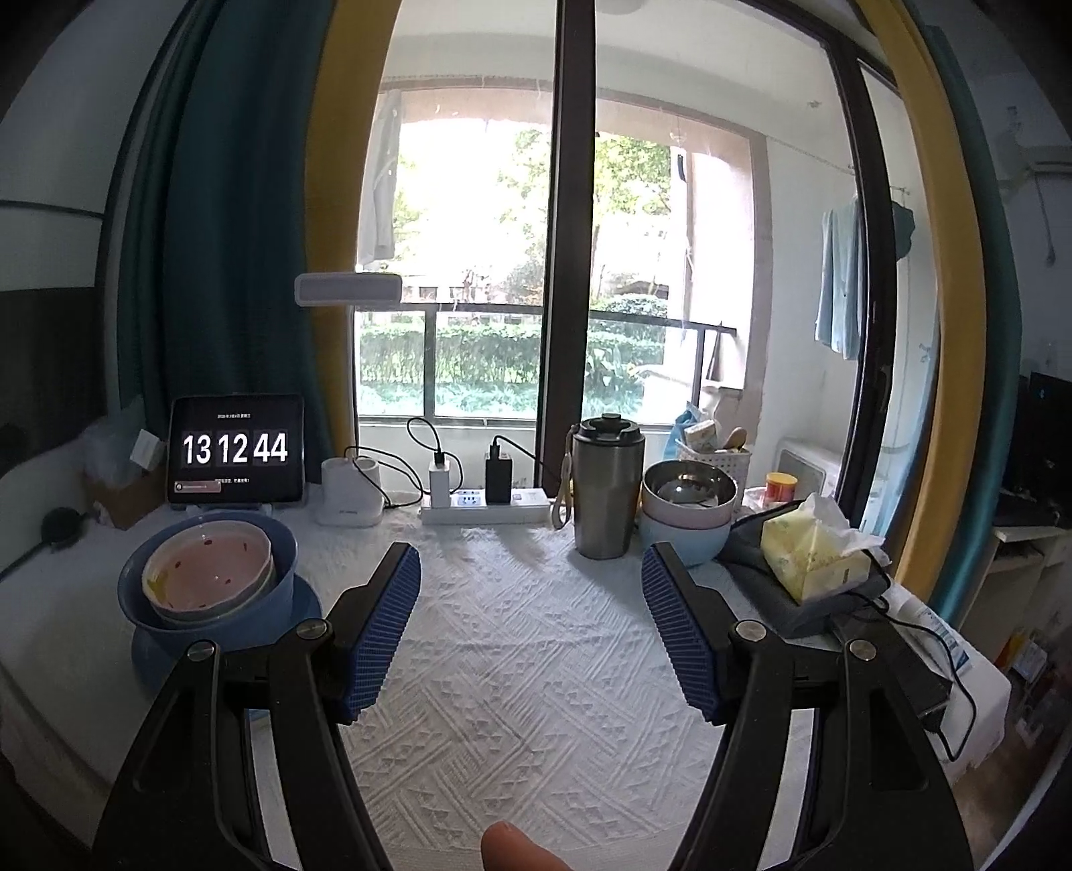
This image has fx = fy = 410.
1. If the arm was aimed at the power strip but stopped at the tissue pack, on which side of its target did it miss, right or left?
Right.
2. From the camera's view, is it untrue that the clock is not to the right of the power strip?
No.
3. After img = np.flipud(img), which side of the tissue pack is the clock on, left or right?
Left.
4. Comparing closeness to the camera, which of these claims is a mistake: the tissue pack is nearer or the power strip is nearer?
The power strip is nearer.
